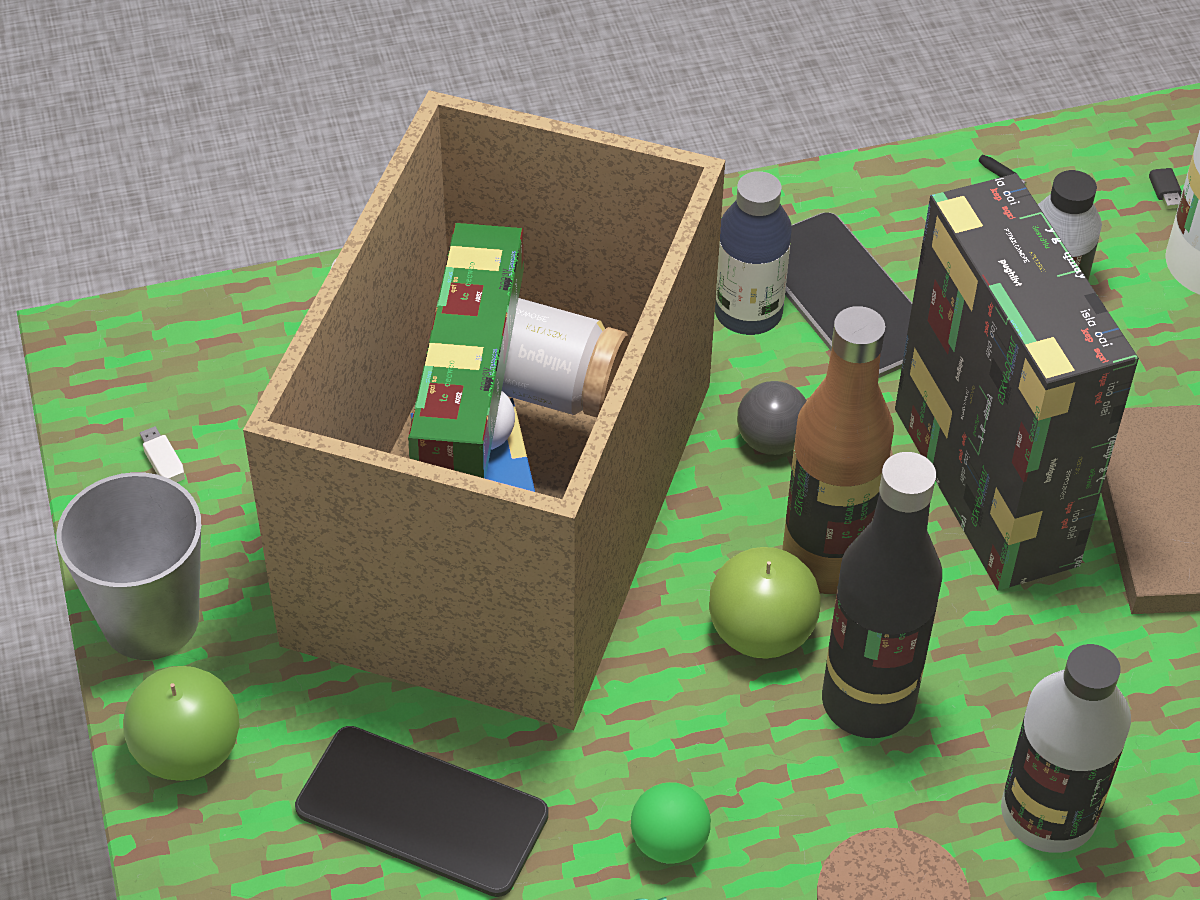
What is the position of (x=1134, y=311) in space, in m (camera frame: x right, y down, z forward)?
(0.387, -0.100, 1.726)

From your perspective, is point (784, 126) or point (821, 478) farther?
point (784, 126)

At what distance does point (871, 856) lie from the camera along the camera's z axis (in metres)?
1.439

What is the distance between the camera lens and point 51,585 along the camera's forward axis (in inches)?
93.46

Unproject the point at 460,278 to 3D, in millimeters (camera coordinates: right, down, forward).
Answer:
(-88, -108, 1500)

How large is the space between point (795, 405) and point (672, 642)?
7.41 inches

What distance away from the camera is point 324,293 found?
143.1 centimetres

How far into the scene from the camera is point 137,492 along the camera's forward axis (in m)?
1.506

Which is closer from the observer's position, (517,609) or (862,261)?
(517,609)

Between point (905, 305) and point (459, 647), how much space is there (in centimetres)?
45.5

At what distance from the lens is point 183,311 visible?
1717 millimetres

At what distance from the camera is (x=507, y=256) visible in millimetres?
1514

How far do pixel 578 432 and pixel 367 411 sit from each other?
0.540 ft

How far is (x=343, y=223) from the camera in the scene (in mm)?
2692

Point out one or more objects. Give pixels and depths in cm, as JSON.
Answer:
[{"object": "plug", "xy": [162, 455], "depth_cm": 162.1}, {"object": "cup", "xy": [135, 548], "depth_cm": 153.9}]

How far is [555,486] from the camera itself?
5.301 ft

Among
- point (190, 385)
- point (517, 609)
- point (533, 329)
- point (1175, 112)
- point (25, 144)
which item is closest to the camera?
point (517, 609)

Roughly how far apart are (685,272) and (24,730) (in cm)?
106.7
